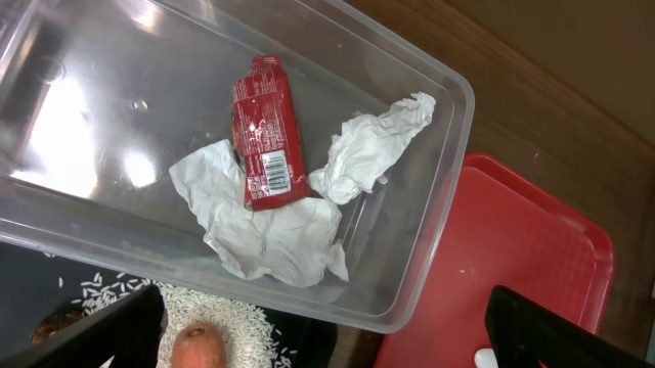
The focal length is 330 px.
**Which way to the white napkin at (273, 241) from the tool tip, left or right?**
left

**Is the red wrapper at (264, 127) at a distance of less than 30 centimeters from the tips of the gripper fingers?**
Yes

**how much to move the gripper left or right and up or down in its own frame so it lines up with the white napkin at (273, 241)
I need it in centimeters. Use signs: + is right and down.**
[-4, 8]

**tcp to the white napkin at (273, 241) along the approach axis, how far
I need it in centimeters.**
14

